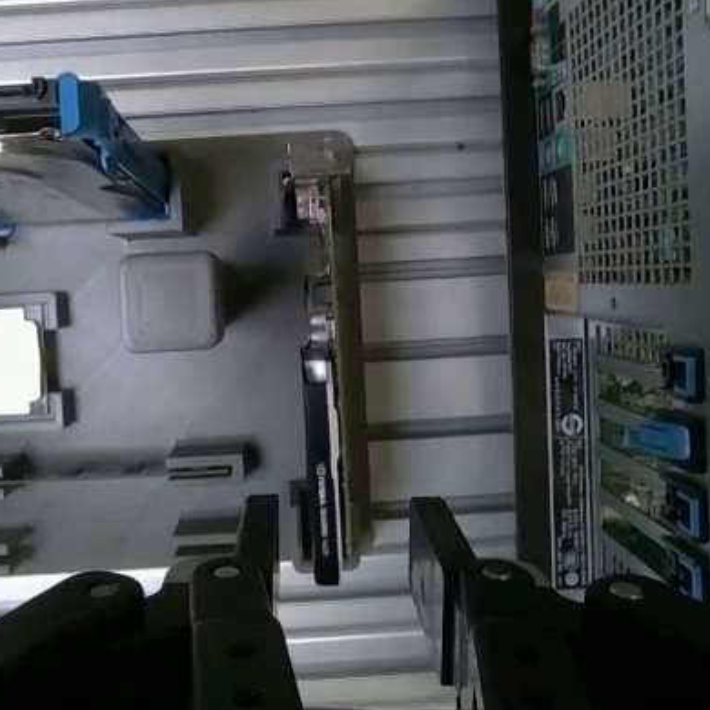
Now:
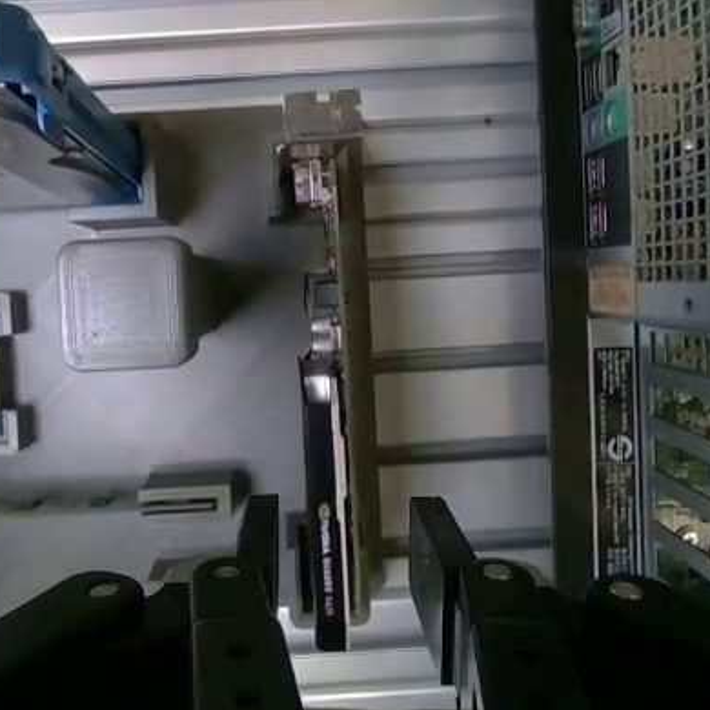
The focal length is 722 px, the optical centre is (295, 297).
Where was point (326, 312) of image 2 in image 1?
[322, 308]
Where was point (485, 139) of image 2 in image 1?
[458, 161]
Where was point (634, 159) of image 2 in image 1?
[577, 182]
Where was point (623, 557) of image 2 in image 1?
[574, 517]
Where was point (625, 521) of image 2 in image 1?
[576, 486]
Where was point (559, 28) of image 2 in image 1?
[517, 71]
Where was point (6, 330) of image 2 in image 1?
[52, 325]
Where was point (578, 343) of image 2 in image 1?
[535, 335]
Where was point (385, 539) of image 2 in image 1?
[373, 503]
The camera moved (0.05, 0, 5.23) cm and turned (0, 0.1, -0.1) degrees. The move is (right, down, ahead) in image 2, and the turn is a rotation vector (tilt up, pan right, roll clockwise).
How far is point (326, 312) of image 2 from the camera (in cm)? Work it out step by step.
Match in image 1: (322, 308)
Lens distortion: small
With the camera's turn undone = (322, 308) rotated by (0, -0.1, 0.1) degrees = (321, 308)
Parallax in x = 321 - 326 = -5 px, too small to triangulate
Depth: about 22.4 cm
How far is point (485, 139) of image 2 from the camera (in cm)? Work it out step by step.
Match in image 1: (458, 161)
Lens distortion: small
With the camera's turn undone = (458, 161) rotated by (0, -0.1, 0.1) degrees = (457, 161)
Parallax in x = 457 - 485 = -28 px
Pixels from centre = 457 - 295 = 162 px
Depth = (focal length * move right - pixels from centre * move ahead) / parallax = (722 * 0.05 - 162 * 5.23) / (-28) = (36.1 - 847.26) / (-28) = -811.16 / (-28) = 29.0 cm
